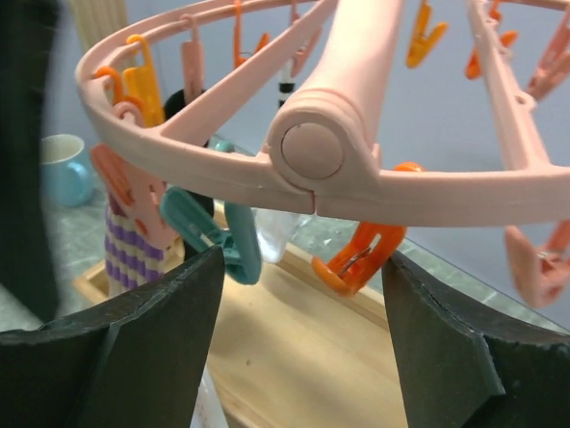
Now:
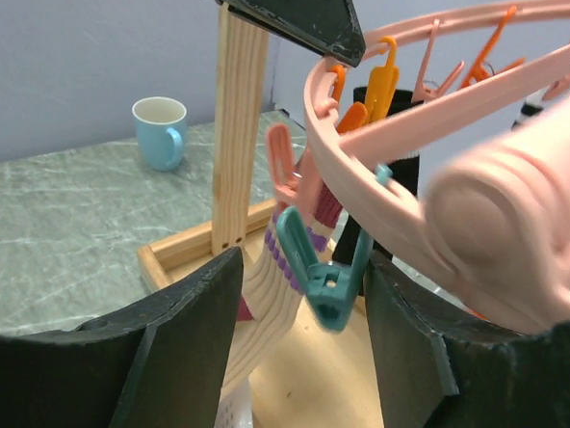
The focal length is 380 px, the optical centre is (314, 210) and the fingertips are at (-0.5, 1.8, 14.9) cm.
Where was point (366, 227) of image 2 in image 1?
[216, 194]
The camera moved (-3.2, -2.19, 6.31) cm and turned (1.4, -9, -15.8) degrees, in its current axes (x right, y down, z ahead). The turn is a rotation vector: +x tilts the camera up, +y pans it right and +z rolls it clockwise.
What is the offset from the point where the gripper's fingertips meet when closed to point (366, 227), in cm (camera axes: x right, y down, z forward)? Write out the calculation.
Match in image 1: (216, 194)
Lens distortion: small
With the camera's turn undone = (216, 194) rotated by (-1.4, 9, 15.8) degrees = (284, 186)
Shift in x = 284 − 366 = -82 px
Pixels from centre = 284 − 314 = -30 px
Depth = (focal length × move right − pixels from centre × move ahead) ÷ shift = (380 × (-3.2) − (-30) × 6.31) ÷ (-82) = (-1216 − (-189.3)) ÷ (-82) = -1026.7 ÷ (-82) = 12.5 cm
Right of the camera = (x − centre x) × depth ÷ focal length = (366 − 314) × 12.5 ÷ 380 = 1.7 cm
Down from the camera = (y − centre y) × depth ÷ focal length = (227 − 210) × 12.5 ÷ 380 = 0.6 cm
From the fingertips = (right, down, depth) − fingertips = (1.7, 0.6, 12.5) − (-0.5, 1.8, 14.9) = (2.2, -1.2, -2.4) cm
Between the fingers? no
